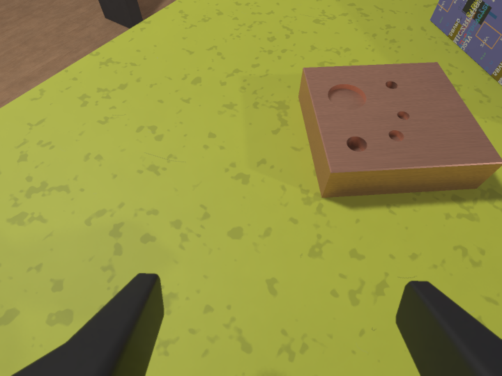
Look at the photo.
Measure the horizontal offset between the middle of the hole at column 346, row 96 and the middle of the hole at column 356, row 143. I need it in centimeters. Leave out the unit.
3.8

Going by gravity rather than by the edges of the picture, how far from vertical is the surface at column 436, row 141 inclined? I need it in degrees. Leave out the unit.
90

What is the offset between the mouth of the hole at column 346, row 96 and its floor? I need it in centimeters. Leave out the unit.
0.3

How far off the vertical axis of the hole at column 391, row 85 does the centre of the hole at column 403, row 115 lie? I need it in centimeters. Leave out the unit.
2.7

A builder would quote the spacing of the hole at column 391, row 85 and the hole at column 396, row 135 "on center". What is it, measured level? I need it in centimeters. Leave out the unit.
4.4

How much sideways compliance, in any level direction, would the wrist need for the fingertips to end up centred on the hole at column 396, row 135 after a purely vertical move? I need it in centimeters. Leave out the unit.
11.8

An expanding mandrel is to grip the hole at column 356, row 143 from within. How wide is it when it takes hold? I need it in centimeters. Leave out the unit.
1.1

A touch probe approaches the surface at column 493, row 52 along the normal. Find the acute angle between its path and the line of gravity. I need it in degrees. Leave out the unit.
90

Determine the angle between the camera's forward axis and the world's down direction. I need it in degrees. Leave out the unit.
34

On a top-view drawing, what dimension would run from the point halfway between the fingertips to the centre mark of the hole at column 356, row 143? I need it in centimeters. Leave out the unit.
10.0

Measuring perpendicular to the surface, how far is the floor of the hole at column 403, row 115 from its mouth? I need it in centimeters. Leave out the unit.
0.4

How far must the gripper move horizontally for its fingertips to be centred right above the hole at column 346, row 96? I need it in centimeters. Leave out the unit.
13.5

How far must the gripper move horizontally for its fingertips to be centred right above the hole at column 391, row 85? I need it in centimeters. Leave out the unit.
15.8

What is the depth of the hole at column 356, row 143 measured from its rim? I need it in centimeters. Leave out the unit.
0.8

